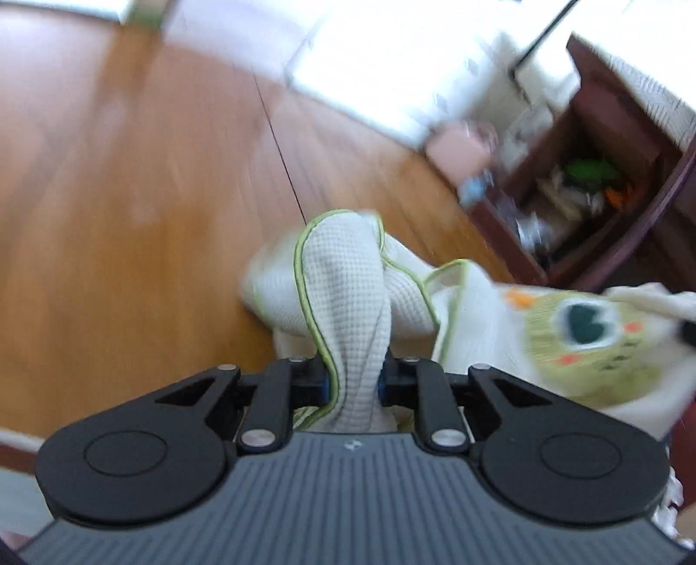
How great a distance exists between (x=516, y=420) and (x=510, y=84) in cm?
157.1

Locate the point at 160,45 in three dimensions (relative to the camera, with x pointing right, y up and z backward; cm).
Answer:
(-58.1, 71.9, -64.5)

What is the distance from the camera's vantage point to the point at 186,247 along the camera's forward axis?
0.309m

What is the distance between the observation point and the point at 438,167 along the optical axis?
1159 mm

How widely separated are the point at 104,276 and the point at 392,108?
1182 millimetres

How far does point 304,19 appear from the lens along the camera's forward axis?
0.748 meters

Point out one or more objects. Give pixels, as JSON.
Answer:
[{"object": "white waffle-knit garment", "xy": [348, 283]}]

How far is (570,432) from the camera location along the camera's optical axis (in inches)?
2.26

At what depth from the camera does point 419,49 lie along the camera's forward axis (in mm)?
935

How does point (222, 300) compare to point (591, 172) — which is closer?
point (222, 300)

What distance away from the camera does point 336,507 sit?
0.154 feet

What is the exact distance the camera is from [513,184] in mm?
946

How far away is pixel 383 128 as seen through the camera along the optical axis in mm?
1185

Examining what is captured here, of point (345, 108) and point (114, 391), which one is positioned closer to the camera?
point (114, 391)

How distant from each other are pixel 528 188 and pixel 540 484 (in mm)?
1145

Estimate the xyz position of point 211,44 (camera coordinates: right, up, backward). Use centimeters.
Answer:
(-42.7, 72.4, -71.1)

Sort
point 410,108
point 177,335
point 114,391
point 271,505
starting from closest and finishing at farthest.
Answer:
point 271,505, point 114,391, point 177,335, point 410,108

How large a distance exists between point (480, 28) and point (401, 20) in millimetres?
349
